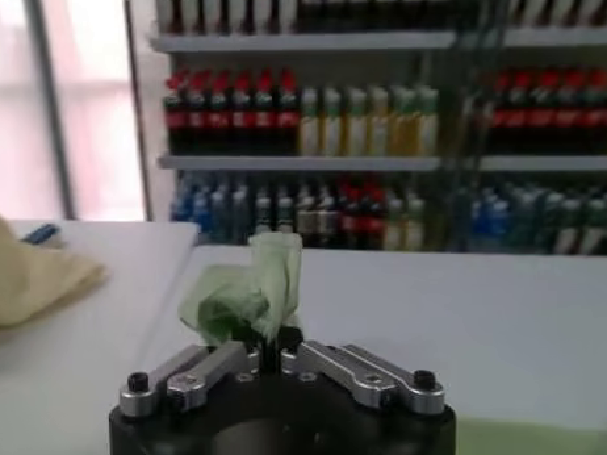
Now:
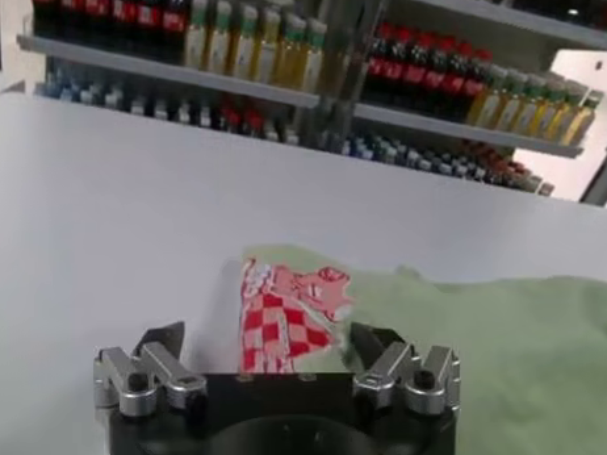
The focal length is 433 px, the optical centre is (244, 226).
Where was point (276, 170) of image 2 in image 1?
[447, 291]
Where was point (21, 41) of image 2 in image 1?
[160, 162]
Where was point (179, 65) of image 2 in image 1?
[297, 155]
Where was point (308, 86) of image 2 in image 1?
[425, 150]
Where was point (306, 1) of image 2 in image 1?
[406, 68]
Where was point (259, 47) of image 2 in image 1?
[371, 125]
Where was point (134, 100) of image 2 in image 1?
[259, 192]
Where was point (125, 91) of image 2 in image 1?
[249, 185]
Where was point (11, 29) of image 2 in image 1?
[151, 153]
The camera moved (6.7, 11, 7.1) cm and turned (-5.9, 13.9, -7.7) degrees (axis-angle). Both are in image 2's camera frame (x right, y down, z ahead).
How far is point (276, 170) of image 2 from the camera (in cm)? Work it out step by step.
Same point in image 1: (447, 291)
Lens distortion: small
With the camera's turn undone = (447, 291) rotated by (5.9, -13.9, 7.7) degrees = (322, 260)
Parallax in y = 260 - 170 = 90 px
Pixels from centre = 260 - 226 = 34 px
Depth = (focal length * move down - pixels from centre * move ahead) / parallax = (433 * 11 - 34 * 7.1) / 90 = (4763 - 241.4) / 90 = 4521.6 / 90 = 50.2 cm
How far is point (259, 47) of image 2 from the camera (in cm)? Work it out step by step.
Same point in image 1: (371, 125)
Lens distortion: small
With the camera's turn undone = (371, 125) rotated by (5.9, -13.9, 7.7) degrees = (280, 93)
Parallax in y = 93 - 47 = 46 px
Pixels from centre = 93 - 226 = -133 px
Depth = (focal length * move down - pixels from centre * move ahead) / parallax = (433 * 11 - (-133) * 7.1) / 46 = (4763 - (-944.3)) / 46 = 5707.3 / 46 = 124.1 cm
